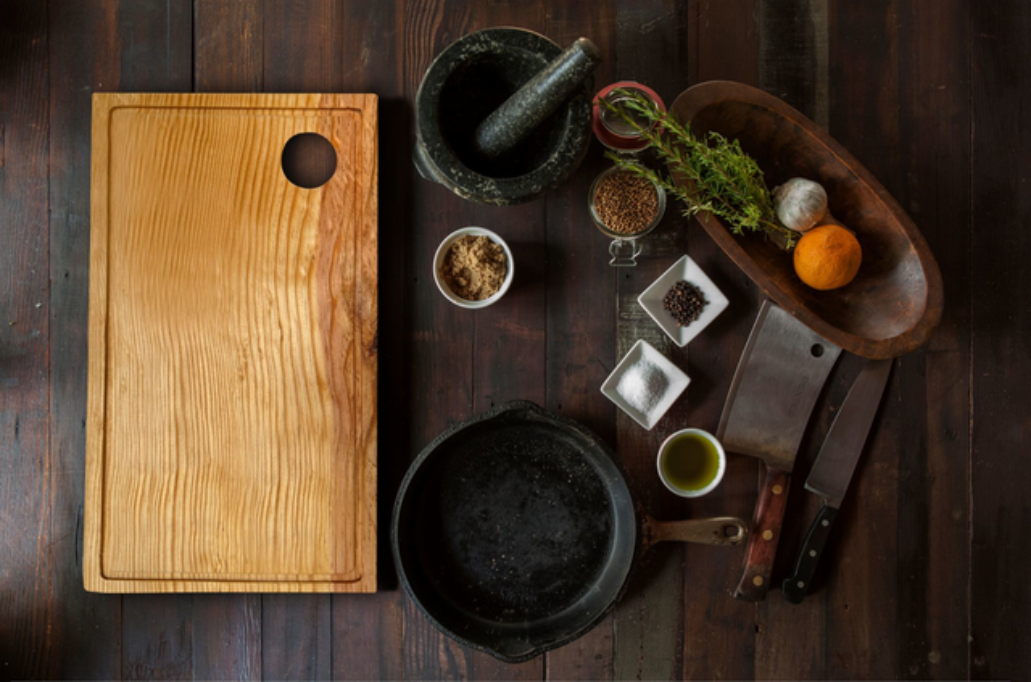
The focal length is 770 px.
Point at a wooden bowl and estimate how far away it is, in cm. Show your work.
Position in the image: (856, 203)
Endpoints: (711, 81), (920, 345)
Size in the image = sqrt((920 - 711)^2 + (345 - 81)^2) = 337 px
True size ≈ 36.9 cm
Distance from the camera = focal length * true size / size in the image = 770 * 36.9 / 337 = 84.3 cm
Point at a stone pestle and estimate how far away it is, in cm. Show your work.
Position in the image: (537, 99)
Endpoints: (477, 150), (595, 45)
Size in the image = sqrt((595 - 477)^2 + (150 - 45)^2) = 158 px
True size ≈ 15.1 cm
Distance from the camera = focal length * true size / size in the image = 770 * 15.1 / 158 = 73.6 cm
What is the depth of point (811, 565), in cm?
90.8
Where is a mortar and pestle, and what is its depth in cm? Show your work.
Position in the image: (505, 115)
Endpoints: (419, 173), (596, 50)
Size in the image = sqrt((596 - 419)^2 + (173 - 50)^2) = 216 px
True size ≈ 21.6 cm
Distance from the camera = focal length * true size / size in the image = 770 * 21.6 / 216 = 77.0 cm
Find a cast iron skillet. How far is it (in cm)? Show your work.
Position in the image: (522, 531)
Endpoints: (390, 537), (741, 524)
Size in the image = sqrt((741 - 390)^2 + (537 - 524)^2) = 351 px
True size ≈ 41.1 cm
Distance from the camera = focal length * true size / size in the image = 770 * 41.1 / 351 = 90.2 cm
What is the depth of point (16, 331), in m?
0.92
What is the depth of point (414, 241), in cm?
92.0
